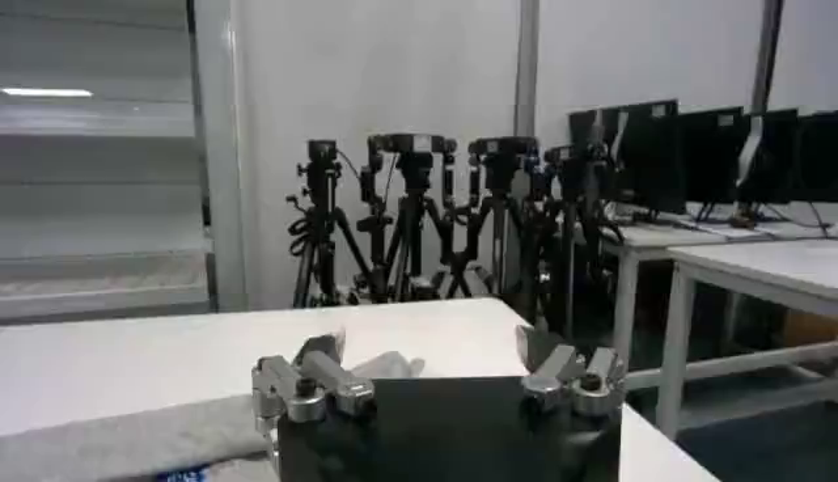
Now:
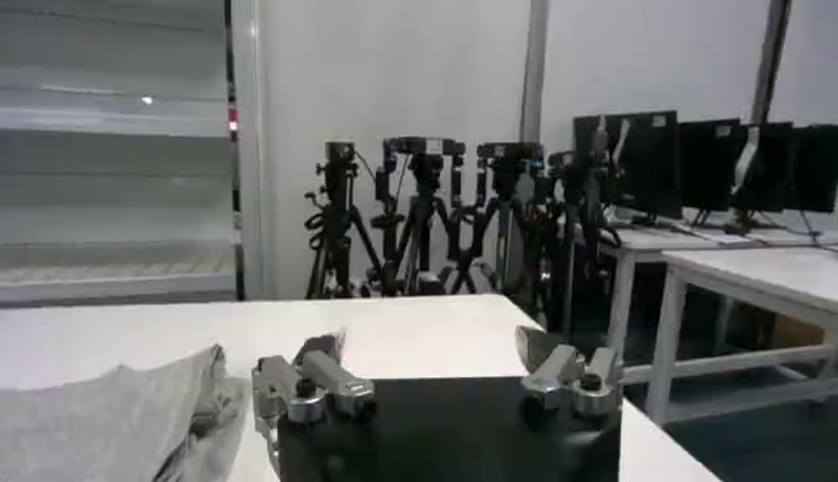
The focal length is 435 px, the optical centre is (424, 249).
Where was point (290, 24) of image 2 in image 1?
[269, 22]
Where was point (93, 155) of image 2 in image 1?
[61, 162]
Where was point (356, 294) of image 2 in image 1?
[344, 302]
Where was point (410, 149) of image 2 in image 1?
[397, 147]
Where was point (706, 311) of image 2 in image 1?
[713, 310]
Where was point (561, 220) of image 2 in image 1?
[559, 219]
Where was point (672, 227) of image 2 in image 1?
[675, 222]
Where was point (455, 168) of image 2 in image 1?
[446, 166]
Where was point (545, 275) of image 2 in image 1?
[544, 277]
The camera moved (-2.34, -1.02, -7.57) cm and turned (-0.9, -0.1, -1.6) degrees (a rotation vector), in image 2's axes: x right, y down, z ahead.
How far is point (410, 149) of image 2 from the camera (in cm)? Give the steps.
In image 1: (397, 147)
Lens distortion: small
Corrected for the turn = (397, 147) rotated by (0.9, 0.1, 1.6) degrees = (401, 139)
Shift in y = 139 - 149 = -10 px
Pixels from centre = 139 - 249 = -110 px
Depth = (focal length × move down - pixels from centre × move ahead) / shift = (435 × (-1.02) - (-110) × (-7.57)) / (-10) = (-443.7 - 832.7) / (-10) = -1276.4 / (-10) = 127.6 cm
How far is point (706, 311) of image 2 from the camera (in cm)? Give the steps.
In image 1: (713, 310)
Lens distortion: small
Corrected for the turn = (713, 310) rotated by (0.9, 0.1, 1.6) degrees = (712, 311)
Shift in x = 712 - 706 = 6 px, too small to triangulate
Estimated depth ≈ 219.7 cm
